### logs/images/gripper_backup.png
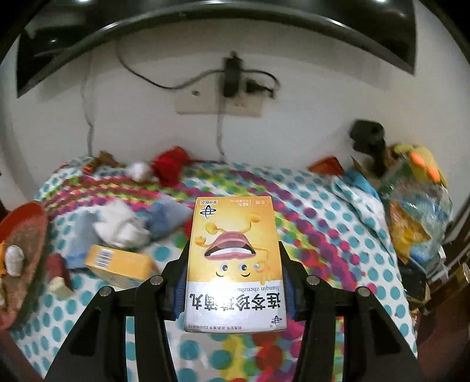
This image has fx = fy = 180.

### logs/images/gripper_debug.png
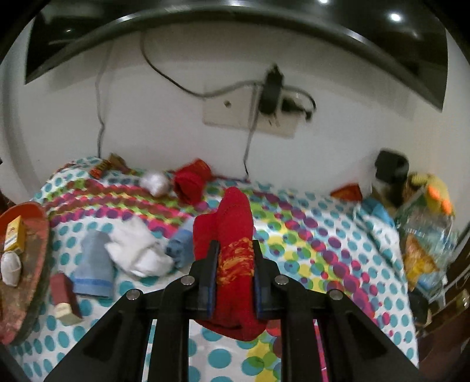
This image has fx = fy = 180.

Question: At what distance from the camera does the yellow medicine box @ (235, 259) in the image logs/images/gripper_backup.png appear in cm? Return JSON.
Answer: {"estimate_cm": 9.7}

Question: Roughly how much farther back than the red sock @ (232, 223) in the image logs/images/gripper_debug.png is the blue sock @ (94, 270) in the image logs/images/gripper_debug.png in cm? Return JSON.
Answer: {"estimate_cm": 3.6}

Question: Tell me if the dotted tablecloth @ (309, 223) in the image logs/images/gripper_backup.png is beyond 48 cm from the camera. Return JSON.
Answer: {"estimate": false}

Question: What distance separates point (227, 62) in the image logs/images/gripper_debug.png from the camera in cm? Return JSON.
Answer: {"estimate_cm": 24.3}

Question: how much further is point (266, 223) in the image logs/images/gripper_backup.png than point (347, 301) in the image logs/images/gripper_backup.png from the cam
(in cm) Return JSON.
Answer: {"estimate_cm": 5.0}

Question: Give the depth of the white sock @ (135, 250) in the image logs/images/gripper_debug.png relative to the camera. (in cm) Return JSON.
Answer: {"estimate_cm": 18.2}

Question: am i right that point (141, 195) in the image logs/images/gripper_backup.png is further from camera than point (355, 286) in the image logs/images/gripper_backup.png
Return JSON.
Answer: {"estimate": true}

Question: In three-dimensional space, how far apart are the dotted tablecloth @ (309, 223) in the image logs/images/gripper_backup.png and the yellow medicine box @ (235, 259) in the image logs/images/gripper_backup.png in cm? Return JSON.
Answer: {"estimate_cm": 22.4}

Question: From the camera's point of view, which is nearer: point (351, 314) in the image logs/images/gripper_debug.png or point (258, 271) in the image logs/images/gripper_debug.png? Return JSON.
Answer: {"estimate": "point (351, 314) in the image logs/images/gripper_debug.png"}

